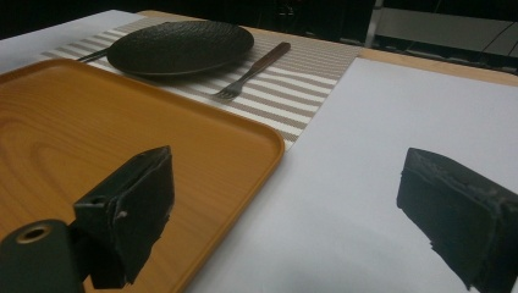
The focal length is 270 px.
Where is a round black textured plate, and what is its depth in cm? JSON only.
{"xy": [186, 47], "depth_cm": 41.2}
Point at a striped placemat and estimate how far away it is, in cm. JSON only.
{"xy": [281, 99], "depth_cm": 30.9}
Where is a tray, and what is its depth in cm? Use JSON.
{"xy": [83, 116], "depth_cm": 28.5}
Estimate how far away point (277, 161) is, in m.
0.22
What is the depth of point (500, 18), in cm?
127.8
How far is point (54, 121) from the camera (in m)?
0.28
